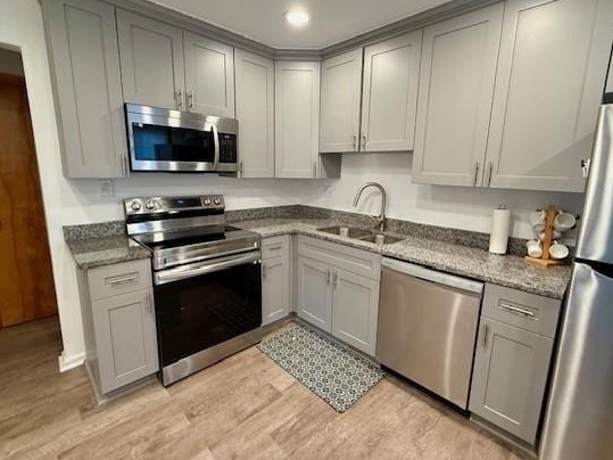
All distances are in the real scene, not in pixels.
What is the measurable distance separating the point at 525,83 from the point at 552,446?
178 cm

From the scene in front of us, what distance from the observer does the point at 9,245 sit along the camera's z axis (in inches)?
106

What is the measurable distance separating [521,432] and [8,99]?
430cm

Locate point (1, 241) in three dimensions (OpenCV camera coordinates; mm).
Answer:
(-2610, 97, 2647)

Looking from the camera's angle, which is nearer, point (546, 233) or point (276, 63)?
point (546, 233)

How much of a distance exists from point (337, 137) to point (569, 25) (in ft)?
5.29

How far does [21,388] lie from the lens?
6.74 feet

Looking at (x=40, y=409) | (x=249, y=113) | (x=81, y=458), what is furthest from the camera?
(x=249, y=113)

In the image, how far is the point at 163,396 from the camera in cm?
199

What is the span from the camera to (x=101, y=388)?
1.86 m

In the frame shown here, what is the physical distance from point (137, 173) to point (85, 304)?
99cm

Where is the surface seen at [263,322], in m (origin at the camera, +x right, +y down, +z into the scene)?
(-0.37, 0.80, 2.61)

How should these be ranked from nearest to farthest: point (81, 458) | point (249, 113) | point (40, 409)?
point (81, 458) → point (40, 409) → point (249, 113)

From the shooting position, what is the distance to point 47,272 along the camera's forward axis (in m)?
2.89

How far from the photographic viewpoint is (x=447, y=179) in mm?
1969

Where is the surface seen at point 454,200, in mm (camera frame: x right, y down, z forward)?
(1141, -226, 2230)

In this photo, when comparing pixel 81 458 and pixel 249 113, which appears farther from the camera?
pixel 249 113

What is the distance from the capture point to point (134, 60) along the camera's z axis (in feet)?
6.44

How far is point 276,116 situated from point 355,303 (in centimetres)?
182

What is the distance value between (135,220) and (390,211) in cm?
208

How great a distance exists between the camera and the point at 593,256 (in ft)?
3.55

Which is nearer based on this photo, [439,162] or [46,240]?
[439,162]

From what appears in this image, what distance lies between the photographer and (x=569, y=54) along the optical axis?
144 cm
